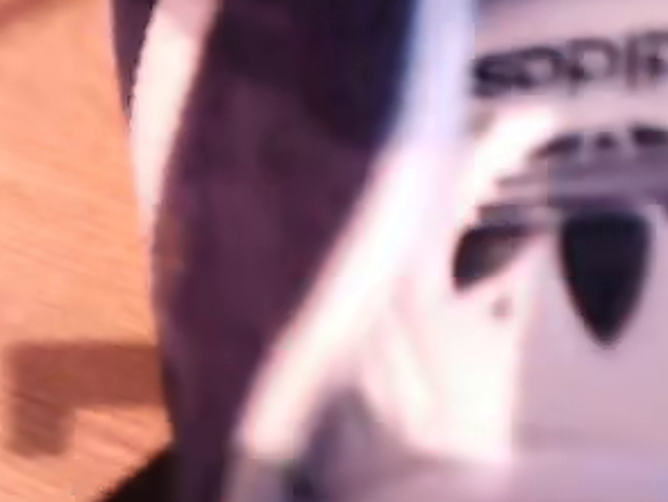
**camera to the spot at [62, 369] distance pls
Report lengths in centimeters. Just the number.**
16.1

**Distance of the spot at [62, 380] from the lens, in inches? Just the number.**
6.4

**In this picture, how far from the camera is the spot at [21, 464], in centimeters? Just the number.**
16.5

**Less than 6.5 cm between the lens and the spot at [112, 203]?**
no

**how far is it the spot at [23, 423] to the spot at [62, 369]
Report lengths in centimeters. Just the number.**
1.1

